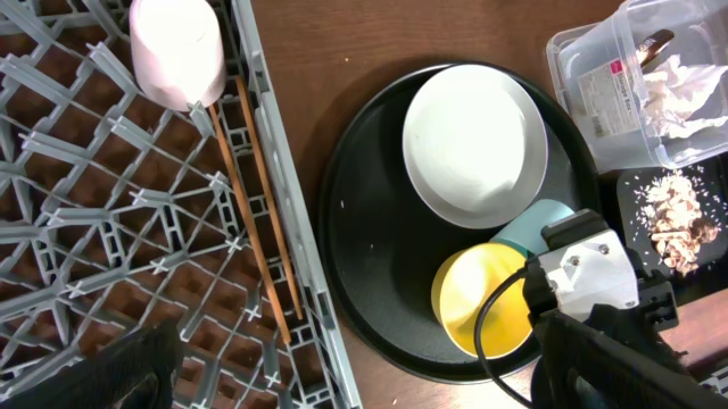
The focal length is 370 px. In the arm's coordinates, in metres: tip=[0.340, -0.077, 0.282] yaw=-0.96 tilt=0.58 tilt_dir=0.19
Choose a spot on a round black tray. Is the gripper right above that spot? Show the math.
Round black tray: at (388, 242)
Spot straight below the gripper: (290, 258)
Gap right in the picture ≈ 0.106 m
Gap up in the picture ≈ 0.015 m
Picture right, in the arm's axes = (cos(yaw), sin(yaw)) = (cos(-0.96), sin(-0.96)) = (0.574, -0.819)
Picture up, in the arm's axes = (-sin(yaw), cos(yaw)) = (0.819, 0.574)
Move = gap right × picture right + gap up × picture up = 0.106 × (0.574, -0.819) + 0.015 × (0.819, 0.574) = (0.073, -0.078) m
Target = tip + move = (0.340, -0.077) + (0.073, -0.078) = (0.413, -0.155) m
Distance to move = √(0.073² + (-0.078)²) = 0.107 m
Lined up (within 0.02 m)? 0.107 ≥ 0.02, so no
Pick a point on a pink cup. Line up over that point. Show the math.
Pink cup: at (178, 56)
Spot straight below the gripper: (290, 258)
Gap right in the picture ≈ -0.089 m
Gap up in the picture ≈ 0.149 m
Picture right, in the arm's axes = (cos(yaw), sin(yaw)) = (cos(-0.96), sin(-0.96)) = (0.574, -0.819)
Picture up, in the arm's axes = (-sin(yaw), cos(yaw)) = (0.819, 0.574)
Move = gap right × picture right + gap up × picture up = -0.089 × (0.574, -0.819) + 0.149 × (0.819, 0.574) = (0.071, 0.158) m
Target = tip + move = (0.340, -0.077) + (0.071, 0.158) = (0.411, 0.081) m
Distance to move = √(0.071² + 0.158²) = 0.173 m
Lined up to begin with (within 0.02 m)? 0.173 ≥ 0.02, so no
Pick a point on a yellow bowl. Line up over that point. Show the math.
Yellow bowl: at (473, 272)
Spot straight below the gripper: (290, 258)
Gap right in the picture ≈ 0.192 m
Gap up in the picture ≈ -0.016 m
Picture right, in the arm's axes = (cos(yaw), sin(yaw)) = (cos(-0.96), sin(-0.96)) = (0.574, -0.819)
Picture up, in the arm's axes = (-sin(yaw), cos(yaw)) = (0.819, 0.574)
Move = gap right × picture right + gap up × picture up = 0.192 × (0.574, -0.819) + (-0.016) × (0.819, 0.574) = (0.097, -0.166) m
Target = tip + move = (0.340, -0.077) + (0.097, -0.166) = (0.437, -0.243) m
Distance to move = √(0.097² + (-0.166)²) = 0.192 m
Lined up to begin with (within 0.02 m)? 0.192 ≥ 0.02, so no
